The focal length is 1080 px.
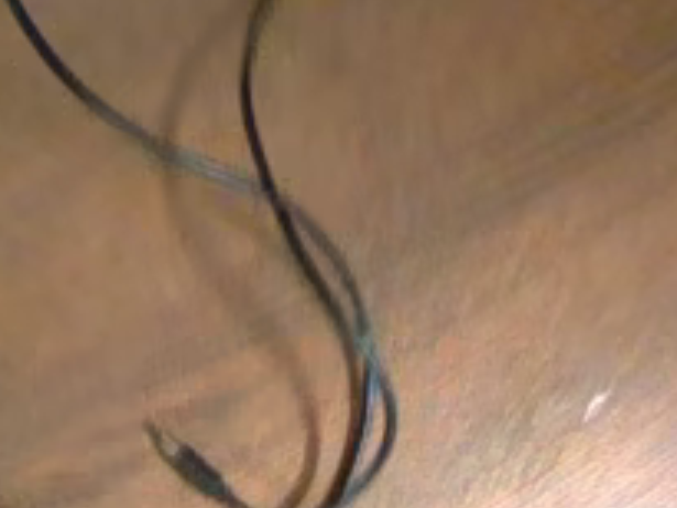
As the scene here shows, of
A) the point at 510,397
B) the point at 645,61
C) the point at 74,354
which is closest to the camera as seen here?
the point at 74,354

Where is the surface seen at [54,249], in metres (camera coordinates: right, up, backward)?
(-0.092, 0.002, -0.339)

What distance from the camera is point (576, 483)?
356 mm

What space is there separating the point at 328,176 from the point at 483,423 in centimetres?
9.4

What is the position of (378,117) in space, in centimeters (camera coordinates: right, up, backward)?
(1.1, 4.5, -36.5)

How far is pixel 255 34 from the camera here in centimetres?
36.3

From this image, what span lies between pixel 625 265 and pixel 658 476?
2.68 inches

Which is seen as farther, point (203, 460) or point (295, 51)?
point (295, 51)

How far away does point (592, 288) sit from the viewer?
368mm

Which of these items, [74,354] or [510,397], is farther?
[510,397]

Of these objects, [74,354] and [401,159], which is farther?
[401,159]

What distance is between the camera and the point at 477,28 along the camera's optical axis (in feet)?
1.23

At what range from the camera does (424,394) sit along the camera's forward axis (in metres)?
0.35

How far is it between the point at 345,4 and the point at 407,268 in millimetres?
92

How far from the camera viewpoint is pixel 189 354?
341mm

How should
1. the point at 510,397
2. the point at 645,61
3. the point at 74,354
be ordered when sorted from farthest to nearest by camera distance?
the point at 645,61
the point at 510,397
the point at 74,354

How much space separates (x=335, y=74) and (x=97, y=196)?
89mm

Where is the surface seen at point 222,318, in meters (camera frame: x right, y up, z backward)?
(-0.038, -0.021, -0.345)

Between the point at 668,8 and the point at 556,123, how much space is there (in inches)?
2.23

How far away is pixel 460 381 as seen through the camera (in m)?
0.35

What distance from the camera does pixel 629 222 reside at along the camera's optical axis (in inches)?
14.71

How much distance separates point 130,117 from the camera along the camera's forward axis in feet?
1.15

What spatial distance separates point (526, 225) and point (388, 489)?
9.7cm
